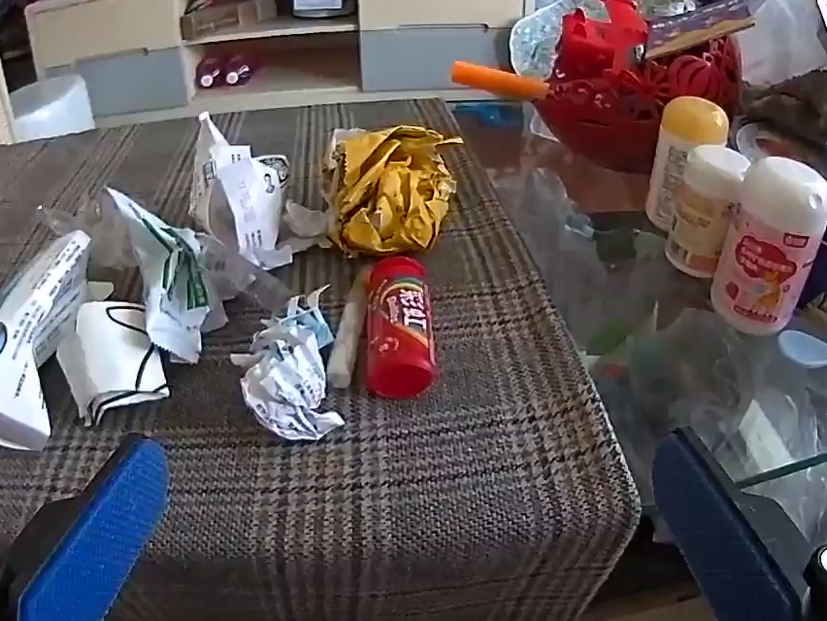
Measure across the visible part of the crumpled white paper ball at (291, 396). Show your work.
True size ≈ 6.3 cm
Edge pixels: (273, 317), (301, 440)
Size in pixels = √((301 − 273)² + (440 − 317)²) = 126 px
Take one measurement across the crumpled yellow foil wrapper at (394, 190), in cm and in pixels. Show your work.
True size ≈ 8.9 cm
Edge pixels: (329, 186), (454, 195)
Size in pixels = √((454 − 329)² + (195 − 186)²) = 125 px
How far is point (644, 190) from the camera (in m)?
0.54
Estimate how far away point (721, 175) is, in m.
0.35
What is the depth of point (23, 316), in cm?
26.6
